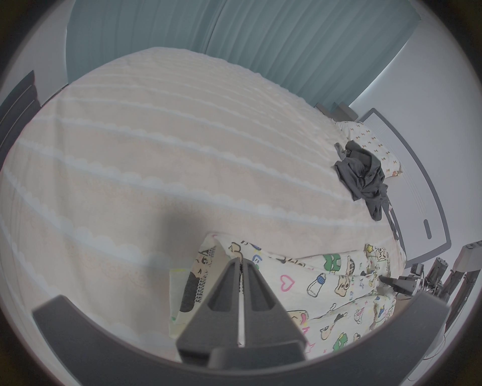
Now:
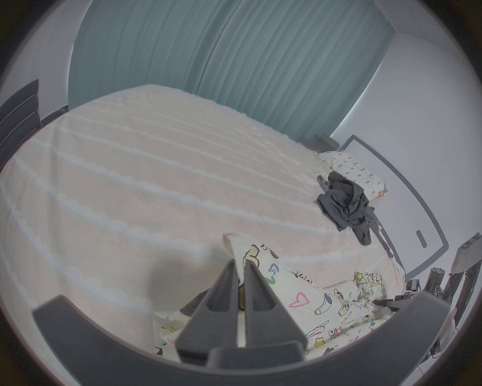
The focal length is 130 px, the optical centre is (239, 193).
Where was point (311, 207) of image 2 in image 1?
[329, 172]
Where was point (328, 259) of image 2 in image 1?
[343, 225]
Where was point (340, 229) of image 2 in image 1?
[354, 198]
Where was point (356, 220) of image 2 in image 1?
[370, 193]
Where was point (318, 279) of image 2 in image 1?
[333, 243]
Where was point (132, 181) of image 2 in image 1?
[145, 133]
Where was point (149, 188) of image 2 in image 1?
[163, 139]
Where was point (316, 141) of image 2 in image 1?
[334, 109]
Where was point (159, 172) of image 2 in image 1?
[173, 124]
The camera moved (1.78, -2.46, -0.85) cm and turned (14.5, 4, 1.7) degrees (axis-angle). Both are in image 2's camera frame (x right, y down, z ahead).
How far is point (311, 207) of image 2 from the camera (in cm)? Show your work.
In image 1: (329, 172)
Lens distortion: too large to triangulate
Estimated depth ≈ 36.5 cm
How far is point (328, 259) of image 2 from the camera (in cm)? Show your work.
In image 1: (343, 225)
Lens distortion: too large to triangulate
Estimated depth ≈ 24.2 cm
